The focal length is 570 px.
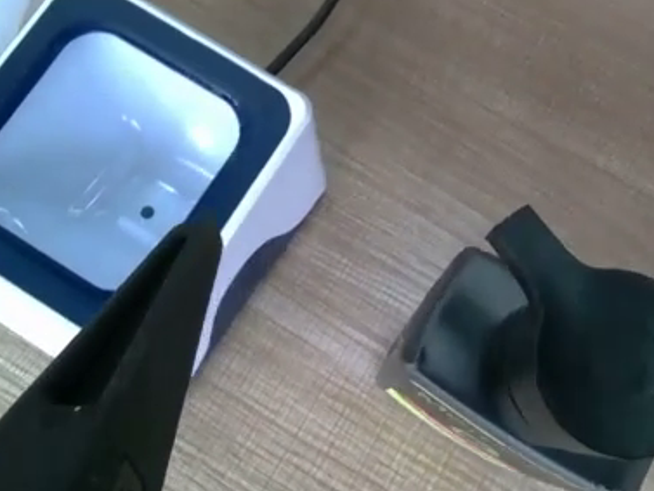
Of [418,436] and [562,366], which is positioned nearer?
[562,366]

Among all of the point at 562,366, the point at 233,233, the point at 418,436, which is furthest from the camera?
the point at 418,436

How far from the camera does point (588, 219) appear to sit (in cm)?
23.8

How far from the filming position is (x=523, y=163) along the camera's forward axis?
0.805 ft

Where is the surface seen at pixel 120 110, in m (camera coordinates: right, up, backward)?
(-0.062, 0.041, -0.182)

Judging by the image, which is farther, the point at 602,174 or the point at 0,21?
the point at 602,174

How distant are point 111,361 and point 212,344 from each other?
0.415ft

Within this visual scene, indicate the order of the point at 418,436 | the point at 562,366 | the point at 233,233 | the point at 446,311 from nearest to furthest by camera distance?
1. the point at 562,366
2. the point at 446,311
3. the point at 233,233
4. the point at 418,436

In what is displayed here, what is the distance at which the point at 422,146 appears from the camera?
24.8cm

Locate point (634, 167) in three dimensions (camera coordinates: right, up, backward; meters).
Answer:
(0.141, 0.036, -0.244)

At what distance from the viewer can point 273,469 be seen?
21.3 centimetres

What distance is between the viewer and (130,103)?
0.18 metres

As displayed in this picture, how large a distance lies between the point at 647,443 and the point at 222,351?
16.7cm

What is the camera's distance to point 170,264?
0.345 feet

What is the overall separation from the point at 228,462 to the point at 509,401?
5.44 inches

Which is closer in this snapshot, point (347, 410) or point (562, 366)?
point (562, 366)

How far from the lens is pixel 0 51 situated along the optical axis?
192mm

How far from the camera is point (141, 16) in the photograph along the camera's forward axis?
0.605 feet

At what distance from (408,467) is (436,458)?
11 mm

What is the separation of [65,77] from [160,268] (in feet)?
0.36

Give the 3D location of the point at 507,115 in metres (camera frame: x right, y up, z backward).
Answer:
(0.083, 0.060, -0.252)

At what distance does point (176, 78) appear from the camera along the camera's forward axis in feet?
0.60
